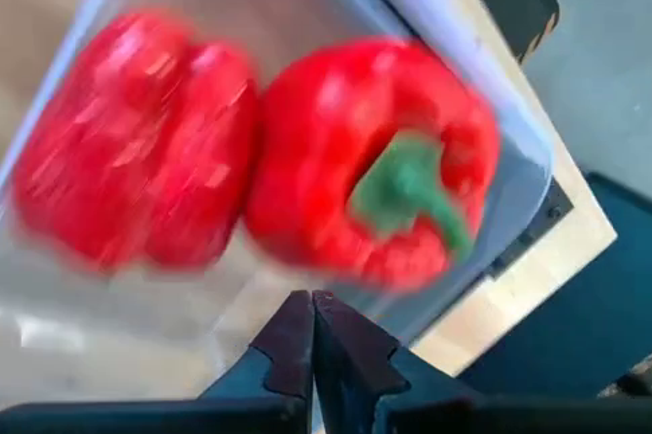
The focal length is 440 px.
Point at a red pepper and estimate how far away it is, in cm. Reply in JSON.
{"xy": [381, 140], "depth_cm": 11.2}
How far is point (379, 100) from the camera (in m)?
0.11
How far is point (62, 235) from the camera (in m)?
0.11
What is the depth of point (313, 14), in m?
0.16
